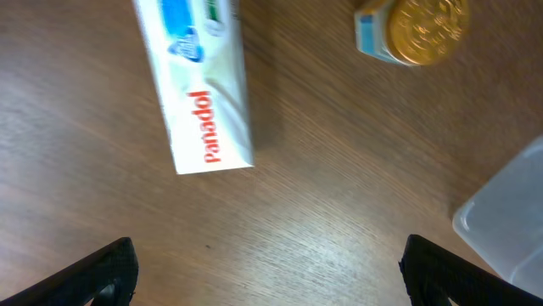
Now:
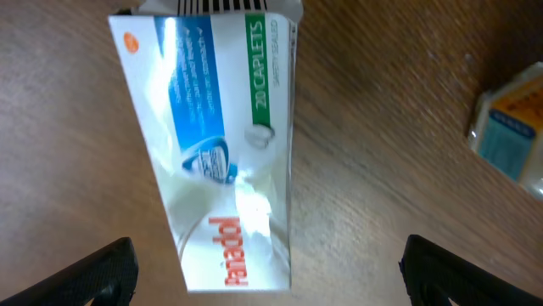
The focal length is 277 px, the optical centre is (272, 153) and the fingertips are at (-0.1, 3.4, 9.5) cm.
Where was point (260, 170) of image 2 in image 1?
[217, 52]
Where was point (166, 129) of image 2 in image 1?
[159, 23]
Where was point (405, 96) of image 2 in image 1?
[310, 18]
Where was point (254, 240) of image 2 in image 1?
[221, 113]
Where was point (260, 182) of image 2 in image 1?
[218, 62]
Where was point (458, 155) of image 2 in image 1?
[356, 60]
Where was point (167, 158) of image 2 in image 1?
[160, 45]
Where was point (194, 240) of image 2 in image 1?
[179, 113]
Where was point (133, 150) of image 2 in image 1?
[134, 72]
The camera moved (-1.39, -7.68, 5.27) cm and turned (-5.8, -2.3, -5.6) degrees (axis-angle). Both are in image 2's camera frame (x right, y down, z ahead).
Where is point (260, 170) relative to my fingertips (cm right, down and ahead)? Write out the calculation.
Match in image 1: (217, 52)
Lens distortion: small
Corrected for the turn = (217, 52) rotated by (5.8, 2.3, 5.6) degrees = (238, 15)
Parallax in y = 15 − 170 = -155 px
Pixels from centre = 15 − 153 = -138 px
Depth = (focal length × move down − pixels from centre × move ahead) ÷ parallax = (277 × (-7.68) − (-138) × 5.27) ÷ (-155) = (-2127.36 − (-727.26)) ÷ (-155) = -1400.1 ÷ (-155) = 9.0 cm
Right of the camera = (x − centre x) × depth ÷ focal length = (260 − 272) × 9.0 ÷ 277 = -0.4 cm
Down from the camera = (y − centre y) × depth ÷ focal length = (170 − 153) × 9.0 ÷ 277 = 0.6 cm
From the fingertips = (right, down, depth) − fingertips = (-0.4, 0.6, 9.0) − (-0.1, 3.4, 9.5) = (-0.3, -2.8, -0.5) cm
Between the fingers? no
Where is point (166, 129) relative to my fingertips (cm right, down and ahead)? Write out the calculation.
Match in image 1: (159, 23)
Lens distortion: small
Corrected for the turn = (159, 23) rotated by (5.8, 2.3, 5.6) degrees = (181, -21)
Parallax in y = -21 − 129 = -150 px
Pixels from centre = -21 − 153 = -174 px
Depth = (focal length × move down − pixels from centre × move ahead) ÷ parallax = (277 × (-7.68) − (-174) × 5.27) ÷ (-150) = (-2127.36 − (-916.98)) ÷ (-150) = -1210.38 ÷ (-150) = 8.1 cm
Right of the camera = (x − centre x) × depth ÷ focal length = (166 − 272) × 8.1 ÷ 277 = -3.1 cm
Down from the camera = (y − centre y) × depth ÷ focal length = (129 − 153) × 8.1 ÷ 277 = -0.7 cm
From the fingertips = (right, down, depth) − fingertips = (-3.1, -0.7, 8.1) − (-0.1, 3.4, 9.5) = (-3.0, -4.1, -1.4) cm
Between the fingers? no
